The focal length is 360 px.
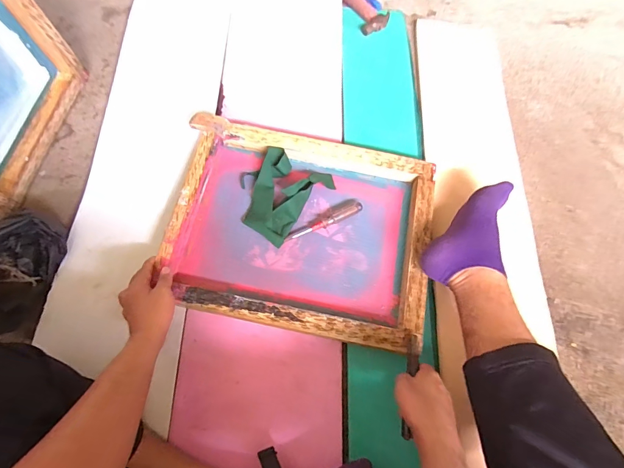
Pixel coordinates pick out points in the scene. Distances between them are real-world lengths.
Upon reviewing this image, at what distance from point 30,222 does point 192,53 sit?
1.598 feet

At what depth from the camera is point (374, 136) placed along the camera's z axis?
77.3 centimetres

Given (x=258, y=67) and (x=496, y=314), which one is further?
(x=258, y=67)

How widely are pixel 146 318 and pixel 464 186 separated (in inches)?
24.32

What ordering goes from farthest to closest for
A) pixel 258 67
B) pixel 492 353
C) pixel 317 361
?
pixel 258 67 → pixel 317 361 → pixel 492 353

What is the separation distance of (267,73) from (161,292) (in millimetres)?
547

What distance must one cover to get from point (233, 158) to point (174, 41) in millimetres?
330

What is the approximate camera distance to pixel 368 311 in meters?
0.645

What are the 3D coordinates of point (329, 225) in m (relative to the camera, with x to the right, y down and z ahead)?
(0.033, -0.015, 0.677)

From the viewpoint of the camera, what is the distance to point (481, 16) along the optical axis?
3.030 ft

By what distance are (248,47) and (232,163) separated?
30.1 centimetres

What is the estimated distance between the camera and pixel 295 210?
67.0cm

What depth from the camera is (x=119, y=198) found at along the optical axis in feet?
2.184

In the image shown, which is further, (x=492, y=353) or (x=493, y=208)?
(x=493, y=208)

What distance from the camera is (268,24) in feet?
2.725

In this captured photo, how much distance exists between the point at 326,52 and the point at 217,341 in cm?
68.0

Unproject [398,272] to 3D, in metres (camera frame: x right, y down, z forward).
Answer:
(0.160, 0.072, 0.671)

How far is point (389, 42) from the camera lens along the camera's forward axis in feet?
2.775

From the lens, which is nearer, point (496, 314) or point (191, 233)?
point (496, 314)

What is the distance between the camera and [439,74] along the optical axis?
849mm

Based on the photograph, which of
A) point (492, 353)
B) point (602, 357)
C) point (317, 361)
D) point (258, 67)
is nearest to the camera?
point (492, 353)

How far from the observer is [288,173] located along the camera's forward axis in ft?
2.337

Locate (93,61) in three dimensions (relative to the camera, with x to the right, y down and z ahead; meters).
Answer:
(-0.487, -0.384, 0.764)
